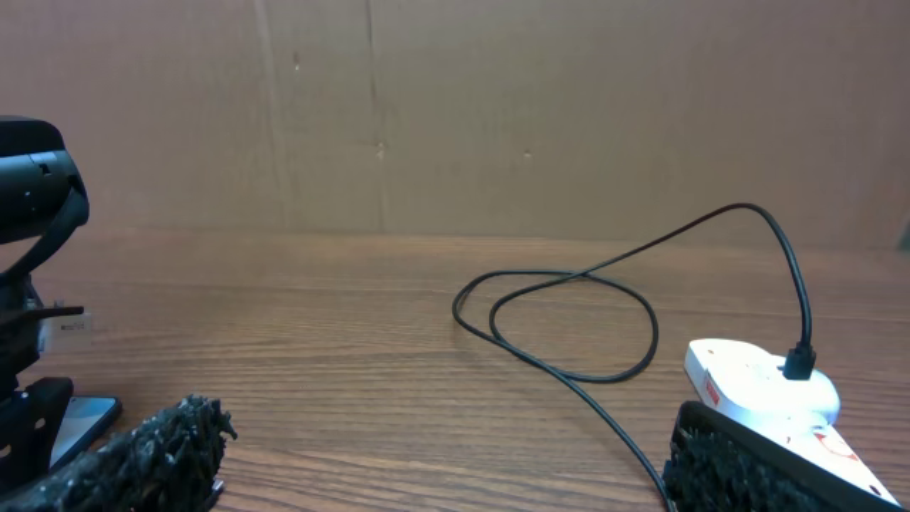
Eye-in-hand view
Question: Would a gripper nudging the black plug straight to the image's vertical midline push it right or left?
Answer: Left.

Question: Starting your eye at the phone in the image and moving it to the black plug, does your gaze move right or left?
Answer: Right.

